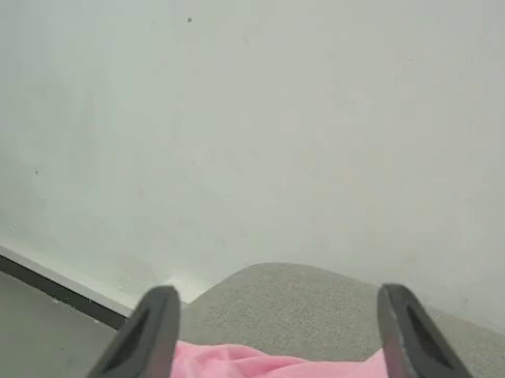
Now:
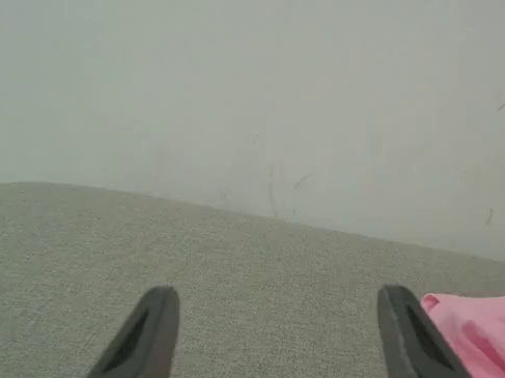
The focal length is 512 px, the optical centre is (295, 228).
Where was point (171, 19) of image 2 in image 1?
[458, 137]
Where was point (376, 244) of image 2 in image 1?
out of view
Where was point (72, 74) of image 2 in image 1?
[350, 168]
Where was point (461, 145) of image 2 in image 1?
out of view
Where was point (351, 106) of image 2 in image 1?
out of view
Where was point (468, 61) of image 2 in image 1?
out of view
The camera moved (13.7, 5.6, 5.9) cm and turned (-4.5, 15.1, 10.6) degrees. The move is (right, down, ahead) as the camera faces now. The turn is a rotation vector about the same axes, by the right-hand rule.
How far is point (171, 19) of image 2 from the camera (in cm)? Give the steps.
Same point in image 1: (458, 137)
Lens distortion: small
With the camera's turn undone = (458, 137) rotated by (4.5, -15.1, -10.6) degrees = (298, 84)
Shift in x = 298 − 171 = 127 px
Pixels from centre = 298 − 295 = 3 px
Depth = (focal length × move right − pixels from centre × move ahead) / shift = (512 × 13.7 − 3 × 5.9) / 127 = (7014.4 − 17.7) / 127 = 6996.7 / 127 = 55.1 cm
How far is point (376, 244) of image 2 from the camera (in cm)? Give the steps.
Same point in image 1: out of view, so can't triangulate
Estimated depth ≈ 45.1 cm
